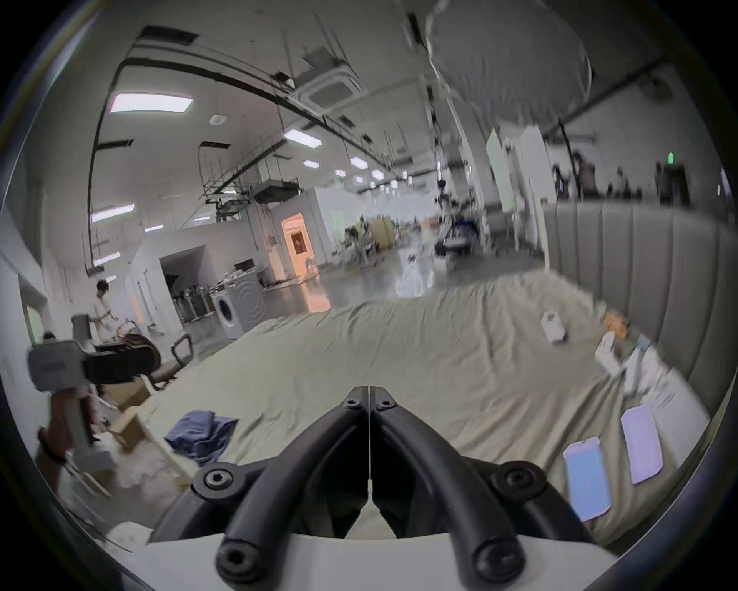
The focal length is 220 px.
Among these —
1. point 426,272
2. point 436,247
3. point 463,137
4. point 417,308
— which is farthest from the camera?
point 463,137

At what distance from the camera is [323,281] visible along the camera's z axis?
18.447ft

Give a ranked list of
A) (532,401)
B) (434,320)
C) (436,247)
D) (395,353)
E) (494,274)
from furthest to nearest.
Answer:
(436,247) > (494,274) > (434,320) > (395,353) > (532,401)

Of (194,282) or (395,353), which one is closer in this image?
(395,353)

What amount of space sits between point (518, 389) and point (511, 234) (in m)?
5.138

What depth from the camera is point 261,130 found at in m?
4.804

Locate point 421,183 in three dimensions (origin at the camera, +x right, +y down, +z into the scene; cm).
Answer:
(179.5, -382.1, 669.3)

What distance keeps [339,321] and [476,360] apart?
736 mm

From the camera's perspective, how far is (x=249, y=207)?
6965mm

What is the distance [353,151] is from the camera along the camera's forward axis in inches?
256.50

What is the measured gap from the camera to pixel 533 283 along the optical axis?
32.77 inches

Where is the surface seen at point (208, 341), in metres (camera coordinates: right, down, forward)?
(-2.903, 0.832, 3.195)

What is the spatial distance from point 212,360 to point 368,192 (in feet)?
24.405

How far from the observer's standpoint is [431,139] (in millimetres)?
6262

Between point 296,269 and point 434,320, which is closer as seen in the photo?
point 434,320

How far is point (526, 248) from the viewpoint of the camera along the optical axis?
317.6 centimetres

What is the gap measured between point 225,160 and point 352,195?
4.889 metres

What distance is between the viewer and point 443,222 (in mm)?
3865

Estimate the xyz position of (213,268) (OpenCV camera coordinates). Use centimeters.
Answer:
(-509.5, -89.5, 593.6)

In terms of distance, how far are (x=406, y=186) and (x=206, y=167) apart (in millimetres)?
7076

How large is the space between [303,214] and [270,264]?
216.4 cm

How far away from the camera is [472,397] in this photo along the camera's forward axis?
426 millimetres
